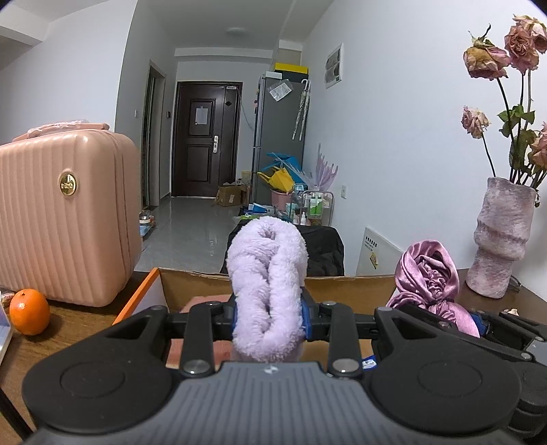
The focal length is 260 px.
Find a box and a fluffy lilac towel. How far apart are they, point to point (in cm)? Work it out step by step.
Box: pixel (168, 288), depth ≈ 29.2 cm
Fluffy lilac towel: pixel (266, 263), depth ≈ 13.6 cm
Gap in the image plane ≈ 13.7 cm
Depth gap = 29.2 - 13.6 = 15.6 cm
Distance = √(gap in the image plane² + depth gap²) = √(13.7² + 15.6²) = 20.8 cm
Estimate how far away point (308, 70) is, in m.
2.53
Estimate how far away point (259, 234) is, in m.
0.15
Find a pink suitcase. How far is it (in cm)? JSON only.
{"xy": [71, 189], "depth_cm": 21.8}
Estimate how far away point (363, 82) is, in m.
1.36
